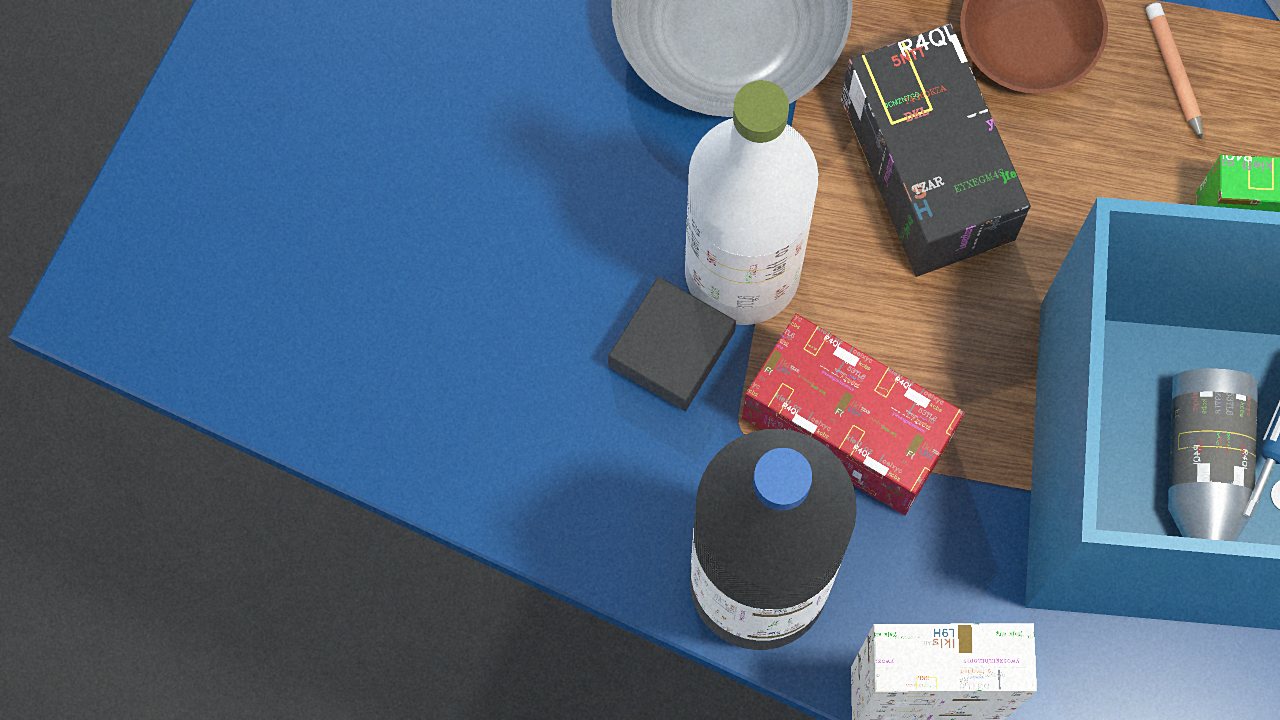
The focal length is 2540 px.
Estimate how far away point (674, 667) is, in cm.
231.4
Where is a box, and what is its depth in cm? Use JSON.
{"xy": [671, 343], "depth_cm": 162.3}
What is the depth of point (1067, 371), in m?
1.504
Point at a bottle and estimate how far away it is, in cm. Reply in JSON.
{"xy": [1212, 452], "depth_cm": 157.3}
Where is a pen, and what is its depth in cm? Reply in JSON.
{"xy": [1175, 67], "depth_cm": 168.7}
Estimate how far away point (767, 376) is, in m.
1.574
